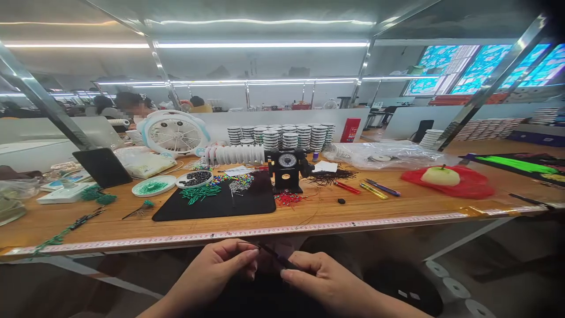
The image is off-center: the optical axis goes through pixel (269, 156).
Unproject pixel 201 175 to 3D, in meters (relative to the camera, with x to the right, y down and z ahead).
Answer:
(-0.252, 0.094, 0.513)

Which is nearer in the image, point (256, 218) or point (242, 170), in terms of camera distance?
point (256, 218)

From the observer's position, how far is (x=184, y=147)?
2.385 feet

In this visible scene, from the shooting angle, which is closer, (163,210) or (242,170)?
(163,210)

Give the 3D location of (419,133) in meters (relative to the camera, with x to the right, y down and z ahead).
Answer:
(0.940, -0.190, 0.864)

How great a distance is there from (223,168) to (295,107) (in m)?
2.927

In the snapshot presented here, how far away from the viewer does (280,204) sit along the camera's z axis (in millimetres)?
375

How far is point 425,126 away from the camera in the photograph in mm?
833

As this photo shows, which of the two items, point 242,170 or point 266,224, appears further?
point 242,170

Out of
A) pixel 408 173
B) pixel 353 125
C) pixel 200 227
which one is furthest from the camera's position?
pixel 353 125

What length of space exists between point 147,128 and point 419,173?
41.90 inches

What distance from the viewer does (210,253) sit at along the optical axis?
20.5cm

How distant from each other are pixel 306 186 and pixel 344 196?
112 mm

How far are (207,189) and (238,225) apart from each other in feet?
0.612

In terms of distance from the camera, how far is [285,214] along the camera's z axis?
0.341 metres

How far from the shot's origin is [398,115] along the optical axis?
34.07 inches

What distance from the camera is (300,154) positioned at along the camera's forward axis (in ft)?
1.278

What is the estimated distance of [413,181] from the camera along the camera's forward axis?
18.28 inches

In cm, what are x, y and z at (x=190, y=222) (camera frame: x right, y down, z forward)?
(-18.5, 20.5, 32.4)

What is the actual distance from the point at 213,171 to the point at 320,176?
0.408 meters

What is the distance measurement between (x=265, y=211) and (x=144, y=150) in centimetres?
65.8

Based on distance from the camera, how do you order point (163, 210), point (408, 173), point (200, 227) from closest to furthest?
point (200, 227) → point (163, 210) → point (408, 173)

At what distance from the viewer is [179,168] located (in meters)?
0.597
